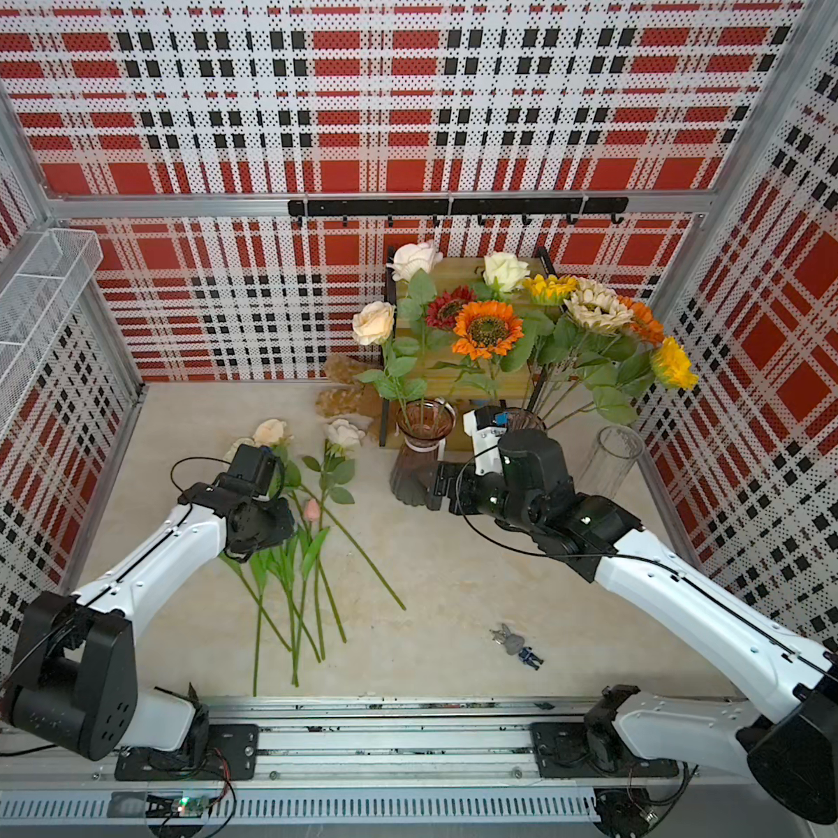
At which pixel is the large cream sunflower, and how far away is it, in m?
(593, 303), 0.756 m
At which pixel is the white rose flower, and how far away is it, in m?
(505, 272), 0.801 m
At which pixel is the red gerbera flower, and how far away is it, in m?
(441, 309), 0.790 m
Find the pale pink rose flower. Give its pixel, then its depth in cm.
(415, 262), 79.6 cm
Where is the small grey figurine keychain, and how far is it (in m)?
(513, 643), 0.835 m
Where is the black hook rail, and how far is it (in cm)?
(334, 207), 90.2 cm
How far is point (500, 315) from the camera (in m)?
0.725
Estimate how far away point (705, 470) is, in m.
0.982
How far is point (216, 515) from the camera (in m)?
0.596
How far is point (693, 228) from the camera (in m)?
0.966
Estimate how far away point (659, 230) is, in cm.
98.5
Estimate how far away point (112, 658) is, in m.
0.419
